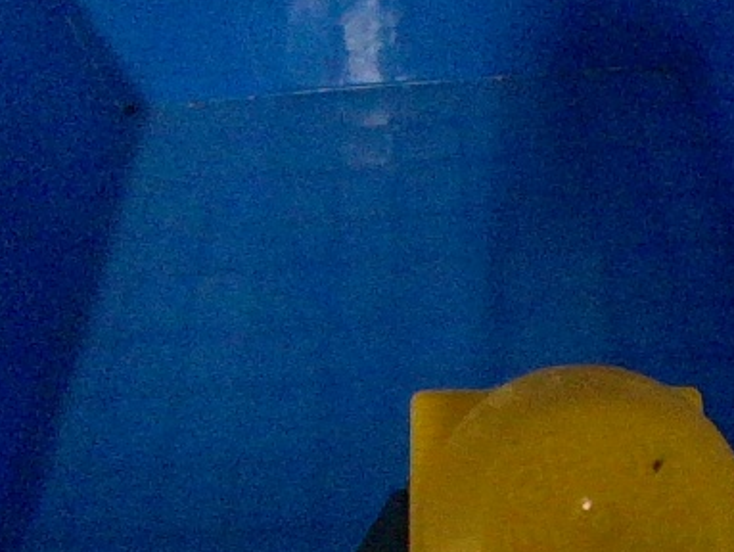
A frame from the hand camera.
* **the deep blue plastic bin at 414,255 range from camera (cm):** 35.9
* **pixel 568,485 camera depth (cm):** 6.1
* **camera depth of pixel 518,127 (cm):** 39.6
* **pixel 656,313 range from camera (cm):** 31.8
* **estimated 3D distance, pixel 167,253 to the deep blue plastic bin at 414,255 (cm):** 11.9
